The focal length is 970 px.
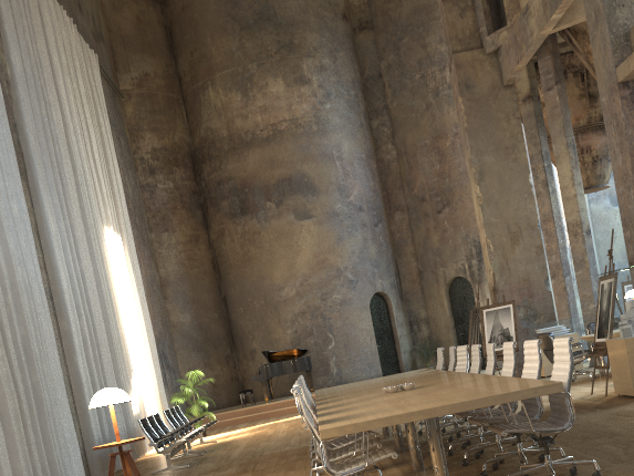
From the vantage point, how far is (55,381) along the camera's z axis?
1287 cm

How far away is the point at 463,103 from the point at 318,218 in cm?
720

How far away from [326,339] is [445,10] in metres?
9.20

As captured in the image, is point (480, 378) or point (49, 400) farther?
point (49, 400)

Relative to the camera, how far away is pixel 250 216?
2641cm

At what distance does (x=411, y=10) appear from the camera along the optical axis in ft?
89.7

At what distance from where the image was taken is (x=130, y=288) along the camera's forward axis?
794 inches

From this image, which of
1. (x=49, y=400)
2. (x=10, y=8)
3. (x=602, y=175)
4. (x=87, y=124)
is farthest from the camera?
(x=602, y=175)

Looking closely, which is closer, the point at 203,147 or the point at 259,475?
the point at 259,475

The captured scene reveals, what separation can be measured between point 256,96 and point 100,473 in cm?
1440

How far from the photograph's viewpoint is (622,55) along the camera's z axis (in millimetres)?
12810

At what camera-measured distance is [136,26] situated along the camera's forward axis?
2740 centimetres

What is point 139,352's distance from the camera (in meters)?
19.5

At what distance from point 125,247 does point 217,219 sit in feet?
22.3

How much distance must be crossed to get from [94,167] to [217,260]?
8567mm

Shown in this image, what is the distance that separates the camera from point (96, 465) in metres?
14.0

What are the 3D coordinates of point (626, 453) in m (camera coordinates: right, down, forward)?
(2.45, 1.68, 7.49)

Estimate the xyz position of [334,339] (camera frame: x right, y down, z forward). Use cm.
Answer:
(47, 265, 2573)

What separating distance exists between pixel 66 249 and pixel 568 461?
10192mm

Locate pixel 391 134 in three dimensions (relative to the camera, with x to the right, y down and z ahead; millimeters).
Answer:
(2087, -2829, 28377)

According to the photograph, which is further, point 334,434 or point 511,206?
point 511,206

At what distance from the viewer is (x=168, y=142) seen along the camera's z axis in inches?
1072

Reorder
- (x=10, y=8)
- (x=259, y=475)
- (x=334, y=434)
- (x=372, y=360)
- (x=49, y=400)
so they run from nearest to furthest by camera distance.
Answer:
(x=334, y=434) → (x=259, y=475) → (x=49, y=400) → (x=10, y=8) → (x=372, y=360)
